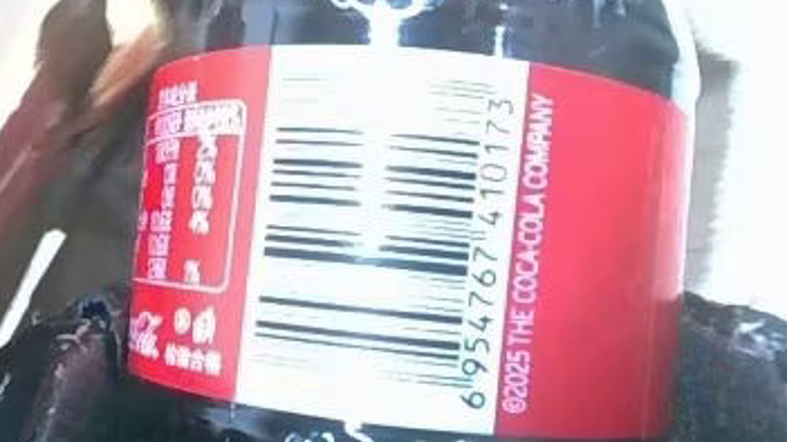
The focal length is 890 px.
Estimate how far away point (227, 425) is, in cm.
7.4
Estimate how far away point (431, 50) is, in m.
0.07
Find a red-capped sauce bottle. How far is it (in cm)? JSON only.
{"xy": [415, 207], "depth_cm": 7.1}
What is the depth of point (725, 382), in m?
0.08
